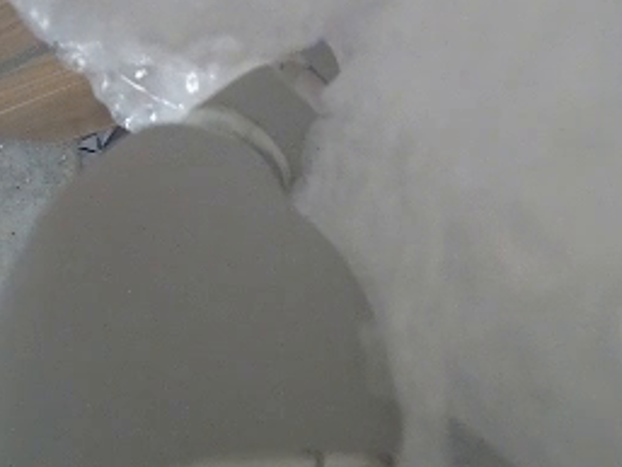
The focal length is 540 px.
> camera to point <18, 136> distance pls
Point <18, 136> has a depth from the camera of 33.4 in.
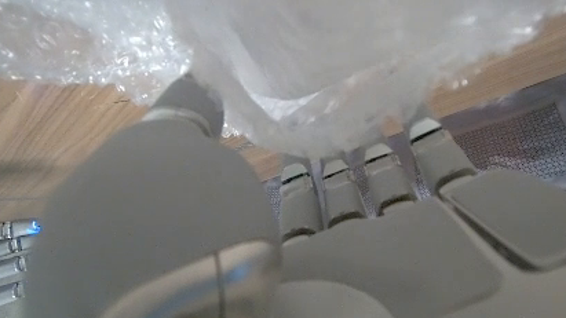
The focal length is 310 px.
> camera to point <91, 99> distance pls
Point <91, 99> has a depth from the camera of 10.2 in.
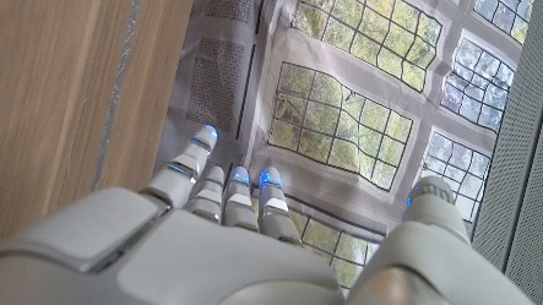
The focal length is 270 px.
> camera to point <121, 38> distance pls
Point <121, 38> has a depth from the camera of 12.5 in.
